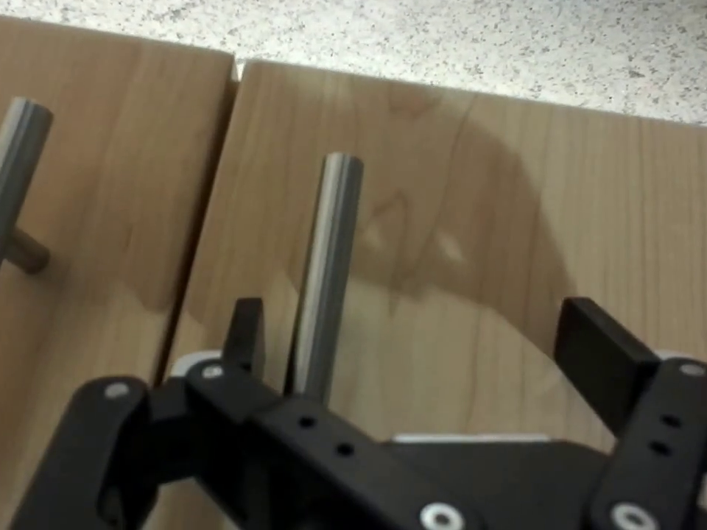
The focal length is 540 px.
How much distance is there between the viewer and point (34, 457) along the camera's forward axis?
0.15 m

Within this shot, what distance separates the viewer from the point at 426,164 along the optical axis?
18.6cm

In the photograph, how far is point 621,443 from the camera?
0.295 ft

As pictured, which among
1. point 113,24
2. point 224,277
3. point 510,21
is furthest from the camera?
point 510,21

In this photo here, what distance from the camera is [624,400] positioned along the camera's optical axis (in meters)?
0.13

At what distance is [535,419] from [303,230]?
0.09 meters

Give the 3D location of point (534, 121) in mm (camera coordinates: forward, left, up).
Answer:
(194, -63, 50)

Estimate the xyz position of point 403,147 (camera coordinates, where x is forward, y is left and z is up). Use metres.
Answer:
(0.187, -0.017, 0.040)

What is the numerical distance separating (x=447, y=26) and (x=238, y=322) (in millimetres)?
517

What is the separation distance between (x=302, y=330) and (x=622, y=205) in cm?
12.1

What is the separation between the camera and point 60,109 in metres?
0.18

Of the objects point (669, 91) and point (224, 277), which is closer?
point (224, 277)

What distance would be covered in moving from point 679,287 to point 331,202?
11.9 centimetres

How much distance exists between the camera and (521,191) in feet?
0.61

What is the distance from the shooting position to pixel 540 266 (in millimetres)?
179

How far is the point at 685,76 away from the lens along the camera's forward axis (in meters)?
0.58

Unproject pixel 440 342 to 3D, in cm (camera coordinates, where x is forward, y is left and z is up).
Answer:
(16.9, -2.7, -2.4)

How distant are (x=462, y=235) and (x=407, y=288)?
1.02 inches

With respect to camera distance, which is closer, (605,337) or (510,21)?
(605,337)

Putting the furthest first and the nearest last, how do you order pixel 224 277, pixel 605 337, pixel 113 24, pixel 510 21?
1. pixel 510 21
2. pixel 113 24
3. pixel 224 277
4. pixel 605 337

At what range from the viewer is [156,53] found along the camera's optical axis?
191 millimetres

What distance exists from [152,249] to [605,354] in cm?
13.4

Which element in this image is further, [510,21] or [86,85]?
[510,21]
